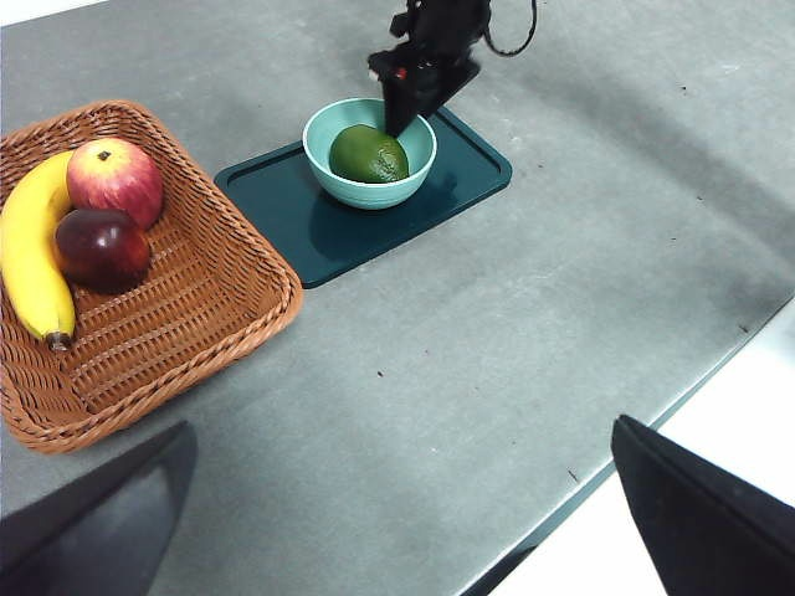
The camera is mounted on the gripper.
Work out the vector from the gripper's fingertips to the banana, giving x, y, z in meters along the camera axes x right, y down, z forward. [-0.273, -0.057, 0.288]
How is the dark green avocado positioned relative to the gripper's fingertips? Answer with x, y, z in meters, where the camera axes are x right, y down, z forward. [-0.035, -0.158, 0.379]
